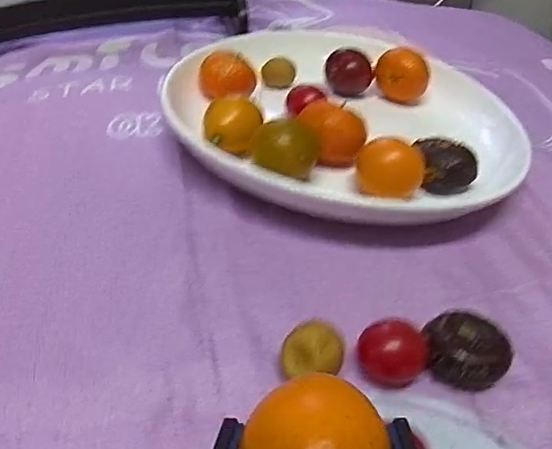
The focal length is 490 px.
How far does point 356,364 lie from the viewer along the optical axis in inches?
8.11

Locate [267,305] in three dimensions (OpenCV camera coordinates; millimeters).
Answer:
(-4, 37, 227)

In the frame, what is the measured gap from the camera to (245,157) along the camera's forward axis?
0.965 ft

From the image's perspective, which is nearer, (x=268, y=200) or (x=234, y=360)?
(x=234, y=360)

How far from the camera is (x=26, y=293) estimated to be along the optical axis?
8.64 inches

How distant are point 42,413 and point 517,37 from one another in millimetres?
659

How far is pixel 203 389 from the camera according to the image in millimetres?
191

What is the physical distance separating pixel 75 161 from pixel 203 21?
0.256 meters

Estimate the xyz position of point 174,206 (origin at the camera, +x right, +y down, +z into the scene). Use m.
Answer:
(-0.057, -0.011, 0.275)

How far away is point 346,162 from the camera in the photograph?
0.311 meters

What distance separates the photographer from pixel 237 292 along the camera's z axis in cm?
23.1

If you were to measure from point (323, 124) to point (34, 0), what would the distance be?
0.340 m

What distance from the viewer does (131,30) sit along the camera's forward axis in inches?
18.38

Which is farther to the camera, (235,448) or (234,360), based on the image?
(234,360)

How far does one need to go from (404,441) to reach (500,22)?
2.205 ft

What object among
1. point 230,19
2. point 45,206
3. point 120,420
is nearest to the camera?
point 120,420

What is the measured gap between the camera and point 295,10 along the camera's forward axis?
1.751 feet
